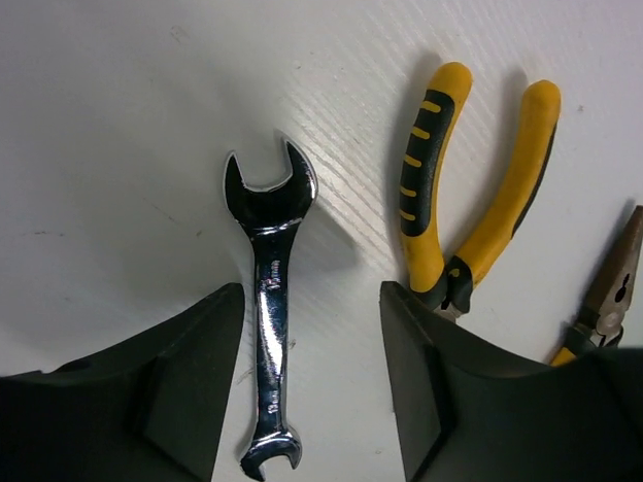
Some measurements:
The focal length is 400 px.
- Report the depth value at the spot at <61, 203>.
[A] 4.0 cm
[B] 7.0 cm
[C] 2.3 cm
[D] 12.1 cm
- D
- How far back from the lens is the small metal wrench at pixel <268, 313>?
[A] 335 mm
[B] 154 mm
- B
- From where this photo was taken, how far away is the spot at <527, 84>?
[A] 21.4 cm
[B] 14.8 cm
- B
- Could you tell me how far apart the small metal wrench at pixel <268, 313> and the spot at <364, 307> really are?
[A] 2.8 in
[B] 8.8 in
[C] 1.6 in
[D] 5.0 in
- C
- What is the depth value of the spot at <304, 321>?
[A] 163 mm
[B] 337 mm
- A
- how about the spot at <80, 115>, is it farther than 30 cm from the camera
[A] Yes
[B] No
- B
